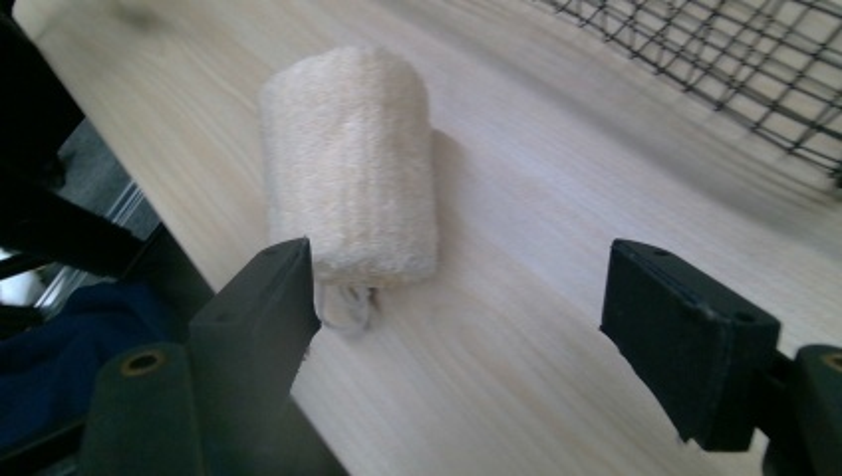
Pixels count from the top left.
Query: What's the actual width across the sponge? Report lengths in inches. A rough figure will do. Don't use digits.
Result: Two inches.
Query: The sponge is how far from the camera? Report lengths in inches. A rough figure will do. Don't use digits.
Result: Six inches.
